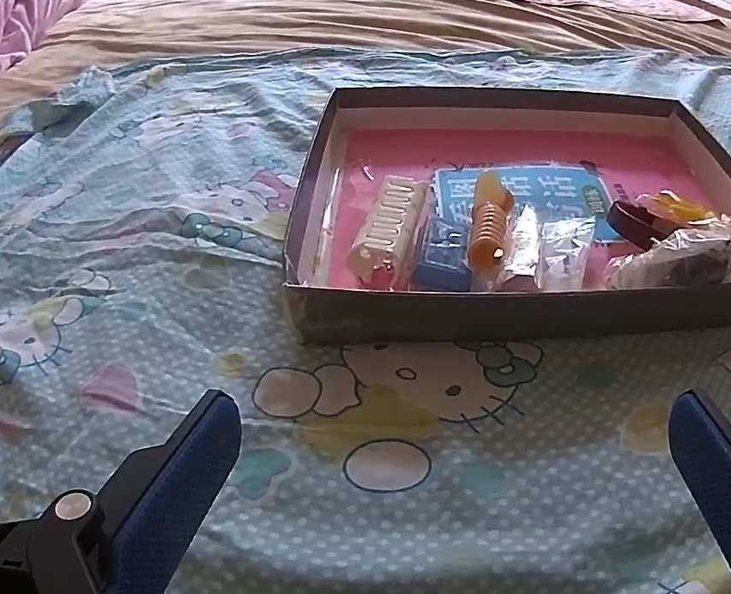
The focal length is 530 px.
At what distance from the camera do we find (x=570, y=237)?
29.5 centimetres

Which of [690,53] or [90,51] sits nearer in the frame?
[690,53]

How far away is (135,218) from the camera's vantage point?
0.350 metres

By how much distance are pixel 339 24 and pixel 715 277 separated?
60.0cm

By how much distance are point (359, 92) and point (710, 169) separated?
28.9 centimetres

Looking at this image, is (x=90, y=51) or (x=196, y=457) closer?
(x=196, y=457)

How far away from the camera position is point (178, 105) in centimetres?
49.8

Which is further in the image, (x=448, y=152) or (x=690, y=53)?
(x=690, y=53)

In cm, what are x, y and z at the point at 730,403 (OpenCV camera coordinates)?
(18.1, 5.8, 21.7)

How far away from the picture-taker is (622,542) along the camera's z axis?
17.8cm

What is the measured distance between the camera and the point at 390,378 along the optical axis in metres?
0.250

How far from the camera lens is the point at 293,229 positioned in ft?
0.920

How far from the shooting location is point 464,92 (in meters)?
0.397

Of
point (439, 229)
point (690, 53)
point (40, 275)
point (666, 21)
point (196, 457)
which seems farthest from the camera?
point (666, 21)

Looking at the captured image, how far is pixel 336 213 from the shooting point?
13.57 inches

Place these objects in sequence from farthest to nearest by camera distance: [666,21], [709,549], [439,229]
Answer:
[666,21] > [439,229] > [709,549]

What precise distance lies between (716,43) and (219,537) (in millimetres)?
870

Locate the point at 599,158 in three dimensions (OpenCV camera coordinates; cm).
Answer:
(18.4, -10.9, 37.9)

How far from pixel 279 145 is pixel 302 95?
95mm

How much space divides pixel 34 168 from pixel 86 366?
0.952 feet

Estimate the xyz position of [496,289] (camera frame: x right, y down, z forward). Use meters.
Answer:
(0.063, -0.003, 0.250)

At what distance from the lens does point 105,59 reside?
642 millimetres

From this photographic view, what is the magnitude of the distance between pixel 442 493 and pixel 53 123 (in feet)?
1.803
